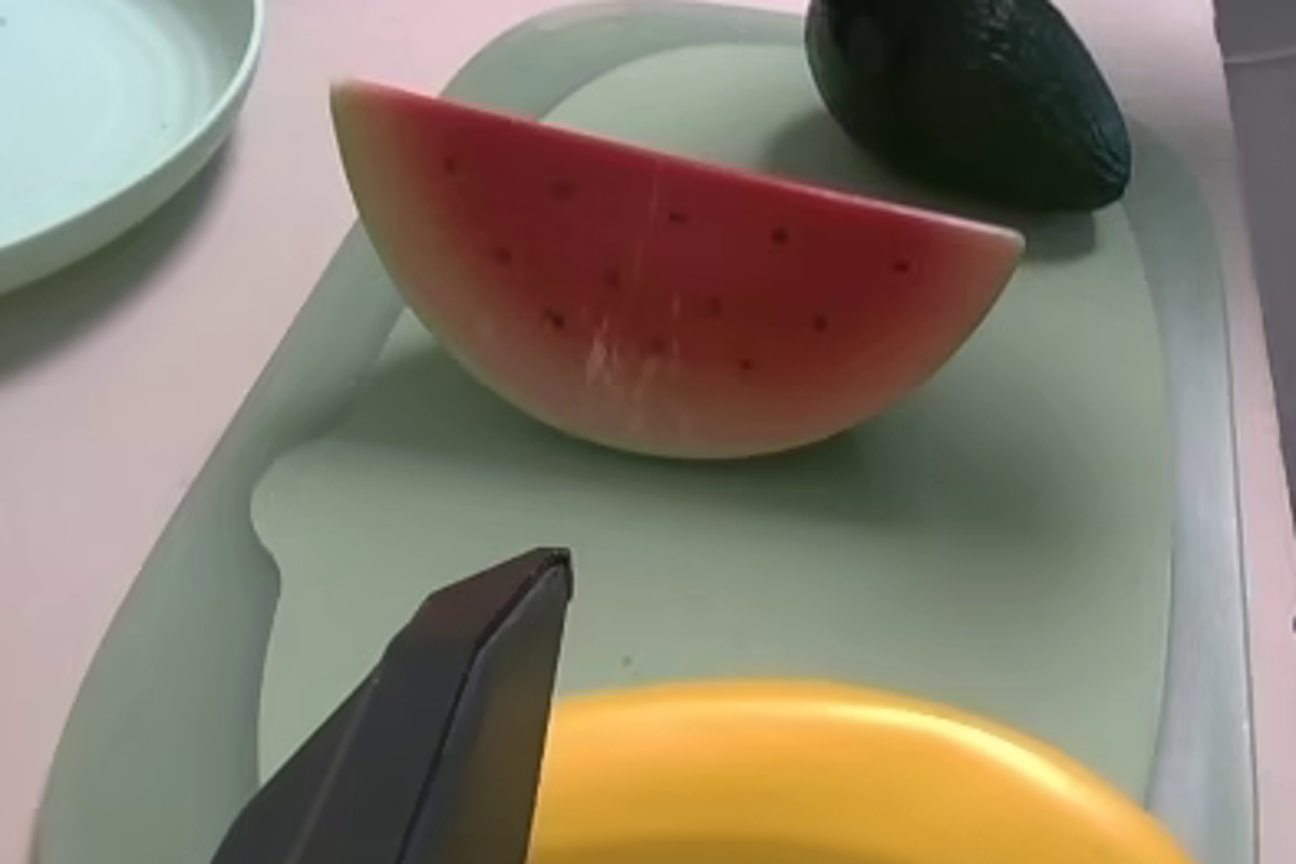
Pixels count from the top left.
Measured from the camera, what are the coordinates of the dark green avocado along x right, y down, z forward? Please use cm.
4.4, -11.1, 32.8
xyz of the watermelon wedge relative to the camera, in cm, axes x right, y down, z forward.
-3.1, -4.8, 25.1
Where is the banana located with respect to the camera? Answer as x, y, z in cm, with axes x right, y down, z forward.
1.4, 4.0, 20.0
